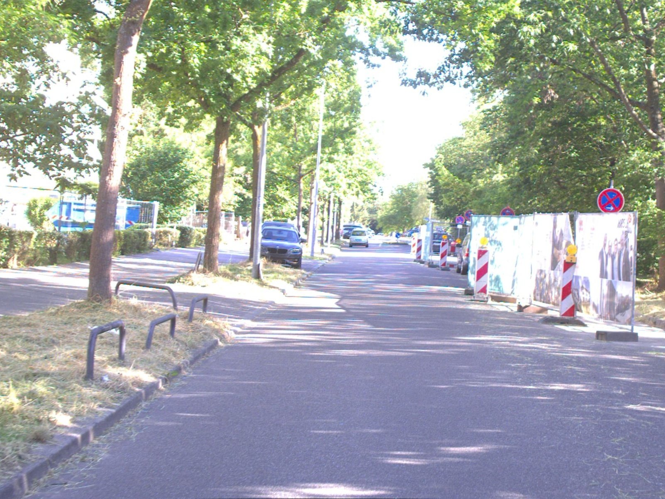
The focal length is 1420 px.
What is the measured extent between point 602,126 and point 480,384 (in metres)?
38.3

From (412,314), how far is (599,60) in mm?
17472

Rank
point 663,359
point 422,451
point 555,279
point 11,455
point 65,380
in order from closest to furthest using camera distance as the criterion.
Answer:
point 11,455 < point 422,451 < point 65,380 < point 663,359 < point 555,279

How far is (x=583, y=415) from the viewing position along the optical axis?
12061 mm

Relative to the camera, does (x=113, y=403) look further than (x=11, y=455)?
Yes

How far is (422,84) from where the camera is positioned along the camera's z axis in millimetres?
36908

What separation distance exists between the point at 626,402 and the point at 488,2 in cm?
1920

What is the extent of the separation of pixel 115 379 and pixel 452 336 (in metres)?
9.61

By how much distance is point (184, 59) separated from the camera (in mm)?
28616

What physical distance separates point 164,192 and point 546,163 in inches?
910

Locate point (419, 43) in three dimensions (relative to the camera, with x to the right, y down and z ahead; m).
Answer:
(2.57, -6.01, 41.88)

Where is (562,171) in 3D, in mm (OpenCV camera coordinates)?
(7914, -2649, 49170)

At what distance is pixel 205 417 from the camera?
1136 centimetres

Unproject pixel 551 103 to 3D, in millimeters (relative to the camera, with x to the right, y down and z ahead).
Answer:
(7090, -4709, 46287)

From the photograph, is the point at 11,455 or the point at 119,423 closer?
the point at 11,455

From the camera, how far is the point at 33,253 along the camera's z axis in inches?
1374

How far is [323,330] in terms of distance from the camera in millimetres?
21406

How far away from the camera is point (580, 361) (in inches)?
685

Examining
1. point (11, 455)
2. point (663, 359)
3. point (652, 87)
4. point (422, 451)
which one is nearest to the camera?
point (11, 455)

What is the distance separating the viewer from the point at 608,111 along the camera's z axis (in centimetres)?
4431

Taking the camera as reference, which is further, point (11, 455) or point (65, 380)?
point (65, 380)

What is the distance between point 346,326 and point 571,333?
3610 millimetres

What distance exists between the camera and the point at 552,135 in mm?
48436
